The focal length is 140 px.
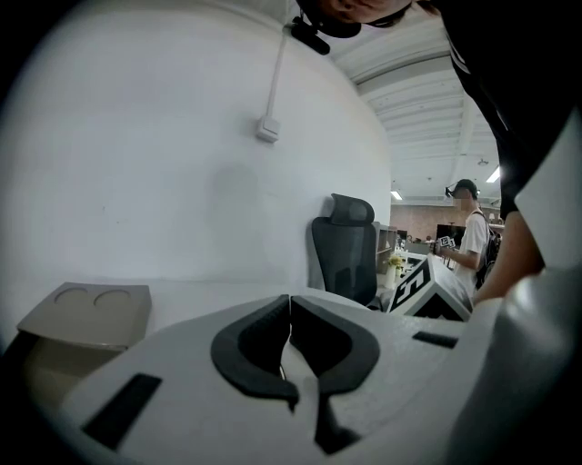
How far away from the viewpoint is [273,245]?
58.8 centimetres

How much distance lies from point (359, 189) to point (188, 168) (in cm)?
107.0

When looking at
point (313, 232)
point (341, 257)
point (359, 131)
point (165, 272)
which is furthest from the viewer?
point (359, 131)

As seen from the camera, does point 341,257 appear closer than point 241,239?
No

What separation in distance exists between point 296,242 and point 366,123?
1.303 meters

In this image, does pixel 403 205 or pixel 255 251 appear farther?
pixel 403 205

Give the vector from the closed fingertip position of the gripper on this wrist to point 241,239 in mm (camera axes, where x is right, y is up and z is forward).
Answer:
(-190, 20, 389)

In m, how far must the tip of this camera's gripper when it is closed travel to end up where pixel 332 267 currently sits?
0.646

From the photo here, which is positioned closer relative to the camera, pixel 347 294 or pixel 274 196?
pixel 274 196

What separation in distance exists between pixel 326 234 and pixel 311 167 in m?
0.351

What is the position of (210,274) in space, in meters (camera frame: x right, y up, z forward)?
(-0.284, -0.159, 0.440)

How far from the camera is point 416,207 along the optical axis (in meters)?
3.466

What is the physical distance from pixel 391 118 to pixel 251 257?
96.29 inches

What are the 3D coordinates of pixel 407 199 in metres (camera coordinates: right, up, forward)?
(3.790, 1.004, 3.567)

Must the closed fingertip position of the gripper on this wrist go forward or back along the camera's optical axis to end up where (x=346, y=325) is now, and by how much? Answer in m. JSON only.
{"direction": "back", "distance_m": 0.051}

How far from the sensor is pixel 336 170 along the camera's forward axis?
774 mm

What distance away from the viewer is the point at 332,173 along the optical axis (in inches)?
29.72

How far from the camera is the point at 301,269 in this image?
0.714 m

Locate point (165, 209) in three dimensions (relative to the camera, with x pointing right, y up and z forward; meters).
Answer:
(-0.378, 0.065, 0.333)

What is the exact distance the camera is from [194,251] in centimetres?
40.1

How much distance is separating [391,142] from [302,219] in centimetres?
226.4

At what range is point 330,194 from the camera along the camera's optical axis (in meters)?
0.772

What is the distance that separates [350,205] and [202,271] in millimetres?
775

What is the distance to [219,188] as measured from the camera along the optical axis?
1.393 feet

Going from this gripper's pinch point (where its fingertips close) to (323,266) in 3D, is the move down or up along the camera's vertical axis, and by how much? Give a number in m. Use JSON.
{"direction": "down", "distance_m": 0.131}

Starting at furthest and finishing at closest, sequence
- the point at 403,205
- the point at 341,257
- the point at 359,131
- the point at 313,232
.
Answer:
the point at 403,205, the point at 359,131, the point at 341,257, the point at 313,232

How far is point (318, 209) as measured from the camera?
727mm
